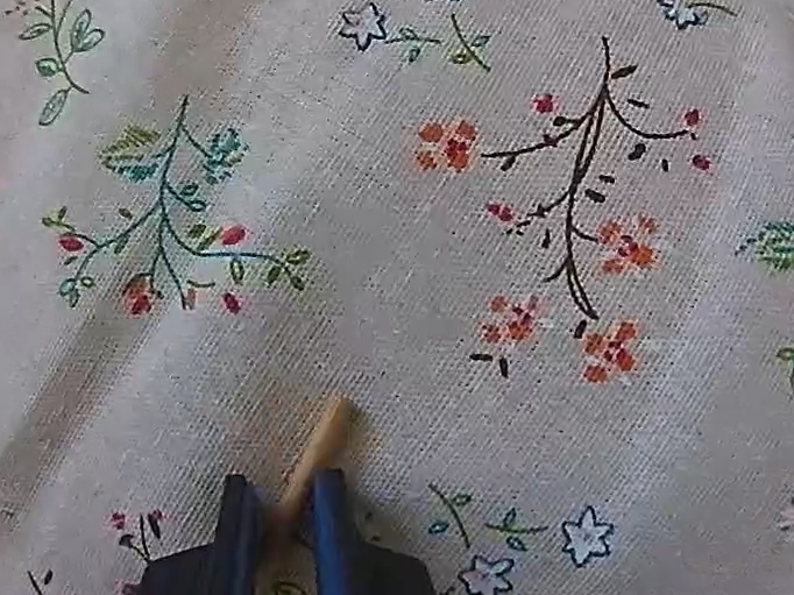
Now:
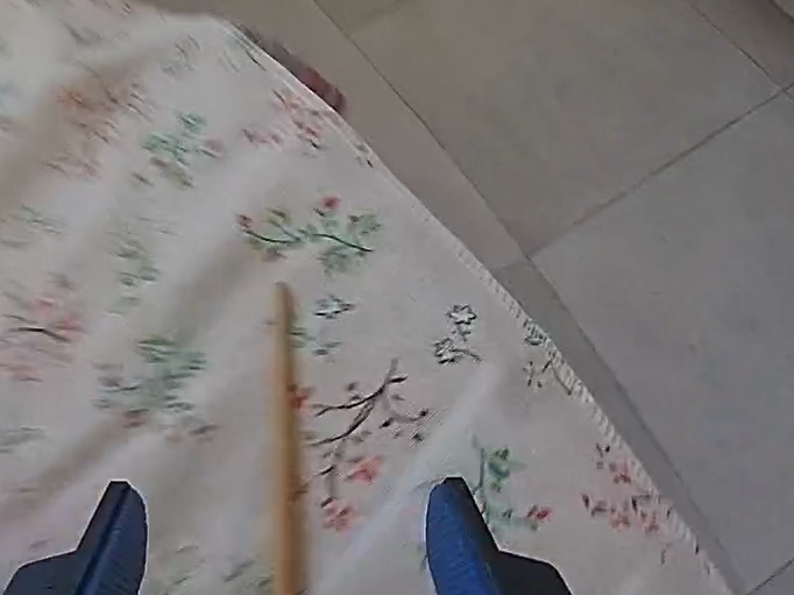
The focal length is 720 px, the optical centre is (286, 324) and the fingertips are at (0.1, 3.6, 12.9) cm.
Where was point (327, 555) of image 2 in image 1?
[617, 429]
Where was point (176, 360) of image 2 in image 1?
[184, 159]
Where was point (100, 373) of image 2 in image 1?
[52, 233]
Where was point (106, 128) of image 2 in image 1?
out of view
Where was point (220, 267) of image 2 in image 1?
out of view
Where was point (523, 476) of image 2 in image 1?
out of view
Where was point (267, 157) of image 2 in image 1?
out of view
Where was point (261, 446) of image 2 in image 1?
[408, 262]
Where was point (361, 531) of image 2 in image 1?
[666, 363]
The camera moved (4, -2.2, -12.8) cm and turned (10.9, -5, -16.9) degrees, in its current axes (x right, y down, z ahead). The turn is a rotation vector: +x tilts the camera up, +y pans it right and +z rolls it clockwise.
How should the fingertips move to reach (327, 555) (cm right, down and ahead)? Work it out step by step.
Match in image 1: (617, 429)
Lens distortion: noticeable, but triangulation still works here
Without the rotation = (617, 429) rotated by (-10.9, 5, 16.9) degrees = (648, 695)
Shift in x = 648 - 327 = 321 px
Pixels from centre = 648 - 286 = 362 px
Depth = (focal length × move right - pixels from centre × move ahead) / shift = (720 × 4 - 362 × (-12.8)) / 321 = (2880 - (-4633.6)) / 321 = 7513.6 / 321 = 23.4 cm
Right of the camera ≈ 1.4 cm
Down from the camera ≈ 7.8 cm
From the fingertips = (right, down, depth) - fingertips = (1.4, 7.8, 23.4) - (0.1, 3.6, 12.9) = (1.3, 4.2, 10.5) cm
Would the fingertips close on that exact spot? no
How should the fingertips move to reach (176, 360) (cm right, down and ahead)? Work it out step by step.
Match in image 1: (184, 159)
Lens distortion: small
Without the rotation = (184, 159) rotated by (-10.9, 5, 16.9) degrees = (279, 285)
Shift in x = 279 - 176 = 103 px
Pixels from centre = 279 - 286 = -7 px
Depth = (focal length × move right - pixels from centre × move ahead) / shift = (720 × 4 - (-7) × (-12.8)) / 103 = (2880 - 89.6) / 103 = 2790.4 / 103 = 27.1 cm
Right of the camera = (x - centre x) × depth / focal length = (176 - 286) × 27.1 / 720 = -4.1 cm
Down from the camera = (y - centre y) × depth / focal length = (360 - 324) × 27.1 / 720 = 1.4 cm
From the fingertips = (right, down, depth) - fingertips = (-4.1, 1.4, 27.1) - (0.1, 3.6, 12.9) = (-4.2, -2.2, 14.2) cm
Would the fingertips close on that exact spot? no
